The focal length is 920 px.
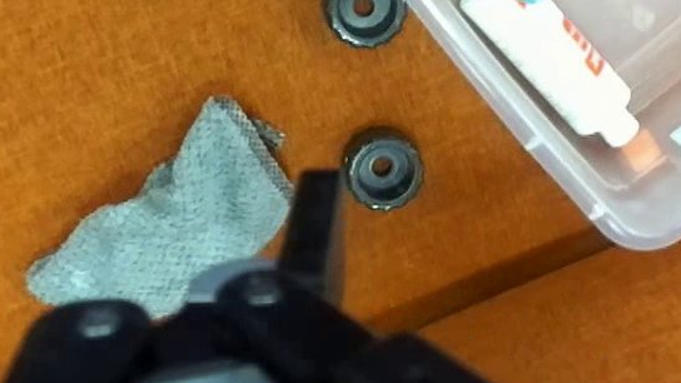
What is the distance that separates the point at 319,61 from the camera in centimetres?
66.7

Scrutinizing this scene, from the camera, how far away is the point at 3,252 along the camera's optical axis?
0.680m

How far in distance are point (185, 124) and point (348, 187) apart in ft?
0.409

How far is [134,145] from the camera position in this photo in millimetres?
669

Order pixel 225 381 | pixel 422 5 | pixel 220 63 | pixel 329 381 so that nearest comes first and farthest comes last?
pixel 329 381
pixel 225 381
pixel 422 5
pixel 220 63

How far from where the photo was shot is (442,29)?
0.547 metres

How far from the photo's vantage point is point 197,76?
0.661 meters

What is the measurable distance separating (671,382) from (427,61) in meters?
0.278

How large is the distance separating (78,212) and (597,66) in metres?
0.385

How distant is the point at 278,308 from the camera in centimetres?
11.5

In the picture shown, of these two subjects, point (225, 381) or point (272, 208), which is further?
point (272, 208)

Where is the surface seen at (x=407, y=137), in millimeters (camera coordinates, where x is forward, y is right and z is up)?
(683, 50, 41)

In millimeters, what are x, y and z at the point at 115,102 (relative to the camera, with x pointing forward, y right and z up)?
(660, -157, 64)

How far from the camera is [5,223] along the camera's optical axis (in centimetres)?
67.5

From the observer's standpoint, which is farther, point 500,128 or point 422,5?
point 500,128

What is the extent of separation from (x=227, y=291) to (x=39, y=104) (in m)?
0.576

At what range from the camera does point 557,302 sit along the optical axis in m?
0.690

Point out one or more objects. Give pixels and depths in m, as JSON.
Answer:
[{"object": "white bottle", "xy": [547, 46], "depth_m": 0.622}]
